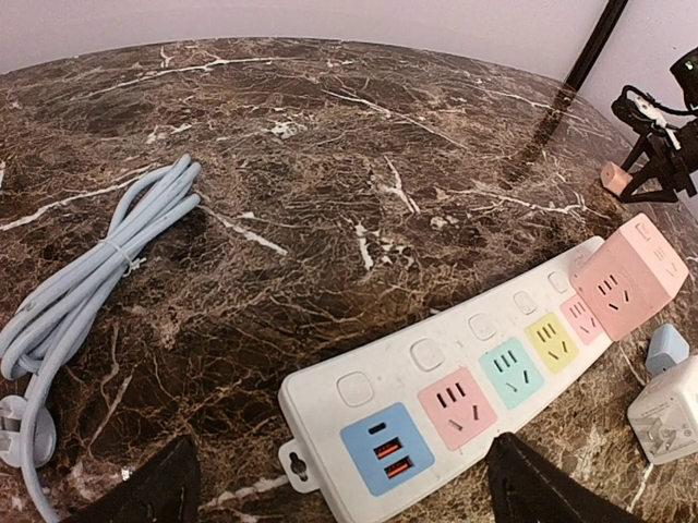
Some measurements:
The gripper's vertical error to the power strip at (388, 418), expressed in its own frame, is 4.1 cm down.
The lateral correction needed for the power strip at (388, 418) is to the right.
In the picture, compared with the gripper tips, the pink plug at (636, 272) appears higher.
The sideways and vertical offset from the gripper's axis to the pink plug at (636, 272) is 18.4 cm right and 0.6 cm up.
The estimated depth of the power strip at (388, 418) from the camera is 15.7 cm.
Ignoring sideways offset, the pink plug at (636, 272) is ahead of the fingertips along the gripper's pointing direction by 10.4 cm.
